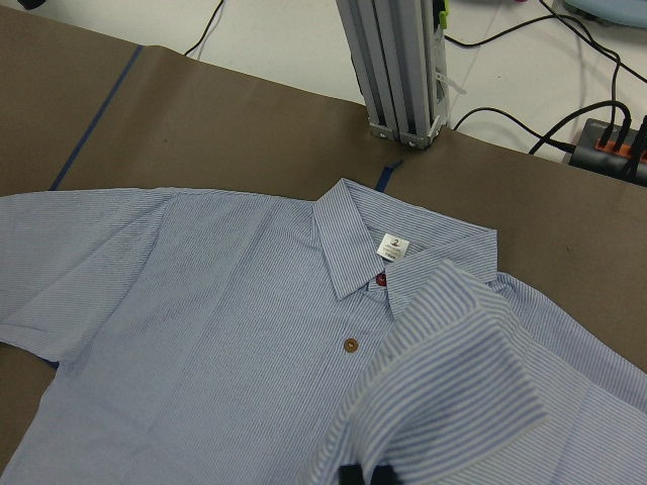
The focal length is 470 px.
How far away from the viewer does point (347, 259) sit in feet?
1.533

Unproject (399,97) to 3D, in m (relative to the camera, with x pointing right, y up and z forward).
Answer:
(0.067, 0.128, 0.415)

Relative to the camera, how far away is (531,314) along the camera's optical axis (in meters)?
0.408

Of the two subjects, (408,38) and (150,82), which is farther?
(150,82)

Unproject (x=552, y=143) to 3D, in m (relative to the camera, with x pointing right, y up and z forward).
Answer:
(0.263, 0.112, 0.540)

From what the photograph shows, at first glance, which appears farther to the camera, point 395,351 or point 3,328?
point 3,328

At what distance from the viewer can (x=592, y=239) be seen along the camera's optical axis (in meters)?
0.419

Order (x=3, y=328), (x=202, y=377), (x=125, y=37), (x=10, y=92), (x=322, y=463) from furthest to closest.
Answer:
(x=125, y=37), (x=10, y=92), (x=3, y=328), (x=202, y=377), (x=322, y=463)

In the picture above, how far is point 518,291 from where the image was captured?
1.376ft

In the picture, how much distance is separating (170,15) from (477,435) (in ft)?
2.738

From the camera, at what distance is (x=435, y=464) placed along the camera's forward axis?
0.500ft

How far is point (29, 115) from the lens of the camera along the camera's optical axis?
0.652 m

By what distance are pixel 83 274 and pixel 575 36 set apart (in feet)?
2.207

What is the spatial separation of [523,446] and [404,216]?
225mm

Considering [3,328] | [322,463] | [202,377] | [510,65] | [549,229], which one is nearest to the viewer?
[322,463]

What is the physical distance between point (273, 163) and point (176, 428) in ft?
0.966

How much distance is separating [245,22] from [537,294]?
604 mm

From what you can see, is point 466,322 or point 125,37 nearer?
point 466,322

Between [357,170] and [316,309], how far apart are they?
154 millimetres

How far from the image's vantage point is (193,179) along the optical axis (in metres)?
0.549

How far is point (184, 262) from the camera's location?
0.516 meters

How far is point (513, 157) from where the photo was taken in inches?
18.14

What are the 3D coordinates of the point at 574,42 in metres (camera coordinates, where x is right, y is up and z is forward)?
(0.317, 0.252, 0.592)
